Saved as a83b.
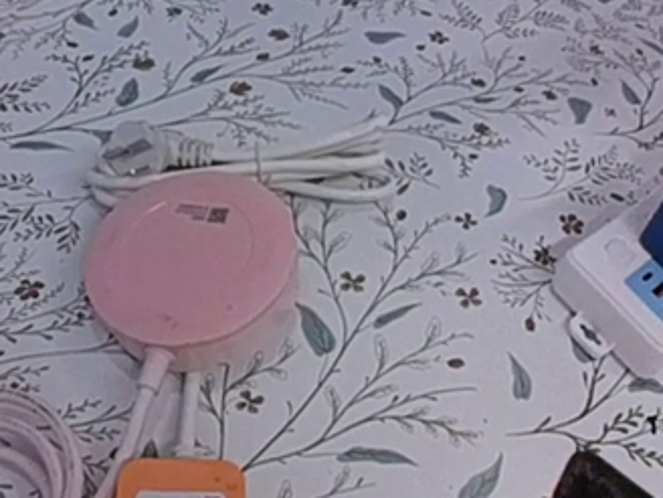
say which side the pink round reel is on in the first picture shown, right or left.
left
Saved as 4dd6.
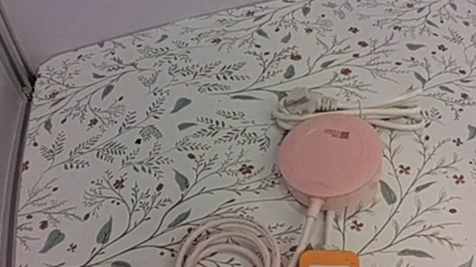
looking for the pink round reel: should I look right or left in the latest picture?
right
